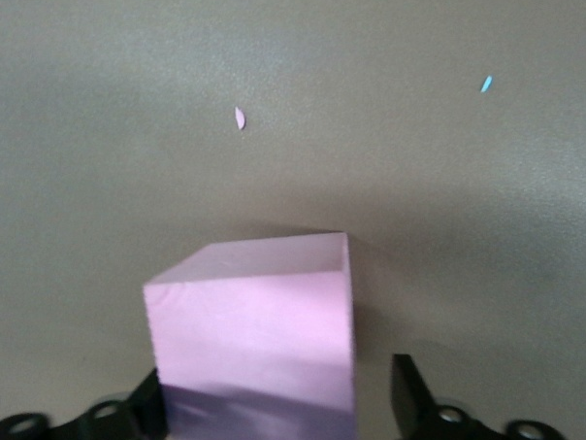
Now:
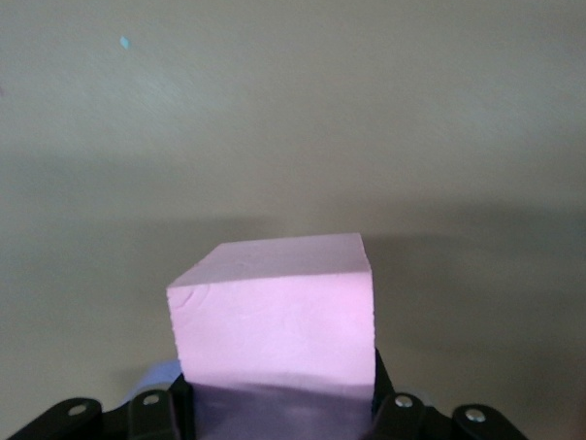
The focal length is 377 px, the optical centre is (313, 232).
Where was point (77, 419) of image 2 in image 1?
on the gripper
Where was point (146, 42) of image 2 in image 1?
[526, 97]
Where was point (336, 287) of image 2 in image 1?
moved
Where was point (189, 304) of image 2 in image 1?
moved
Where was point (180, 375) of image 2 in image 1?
on the gripper
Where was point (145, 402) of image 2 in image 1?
on the gripper
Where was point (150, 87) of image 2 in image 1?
[508, 172]
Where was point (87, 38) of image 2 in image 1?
[427, 73]
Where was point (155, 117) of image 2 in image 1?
[500, 218]
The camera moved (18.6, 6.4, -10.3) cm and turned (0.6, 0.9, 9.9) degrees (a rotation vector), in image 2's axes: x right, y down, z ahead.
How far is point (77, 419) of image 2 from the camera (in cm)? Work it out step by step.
Same point in image 1: it moves with the camera, so can't triangulate
Estimated depth ~ 10.2 cm
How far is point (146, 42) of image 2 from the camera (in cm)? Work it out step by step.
Same point in image 1: (526, 97)
Lens distortion: small
Corrected for the turn = (526, 97) rotated by (-0.6, -0.9, -9.9) degrees = (492, 69)
Disparity in x = 492 - 146 = 346 px
Pixels from centre = 492 - 313 = 179 px
Depth = (focal length * move right - pixels from centre * move ahead) / disparity = (377 * 18.6 - 179 * (-10.3)) / 346 = (7012.2 - (-1843.7)) / 346 = 8855.9 / 346 = 25.6 cm
